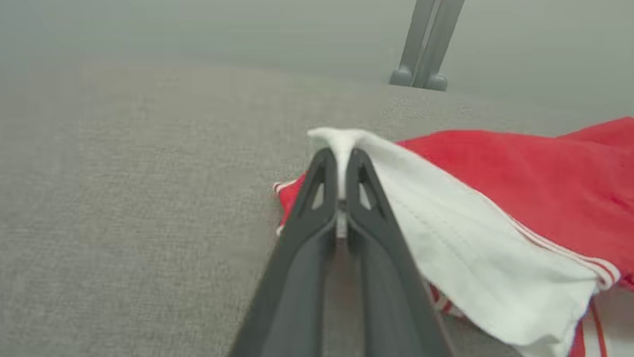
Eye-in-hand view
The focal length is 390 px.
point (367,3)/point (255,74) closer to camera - Point (255,74)
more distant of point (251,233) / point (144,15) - Point (144,15)
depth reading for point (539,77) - 70.5 cm
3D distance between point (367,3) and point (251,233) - 52.4 cm
